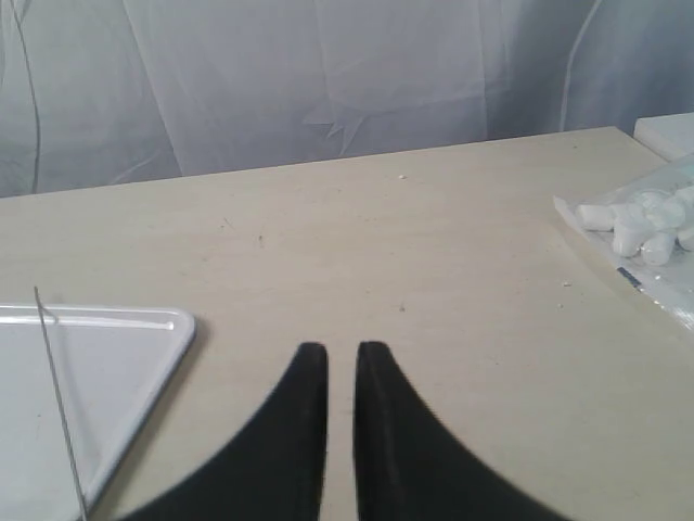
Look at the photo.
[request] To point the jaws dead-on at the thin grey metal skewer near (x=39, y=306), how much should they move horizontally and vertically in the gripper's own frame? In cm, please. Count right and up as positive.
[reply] (-26.1, -14.6)
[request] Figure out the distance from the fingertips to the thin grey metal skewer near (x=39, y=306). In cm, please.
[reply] 43.8
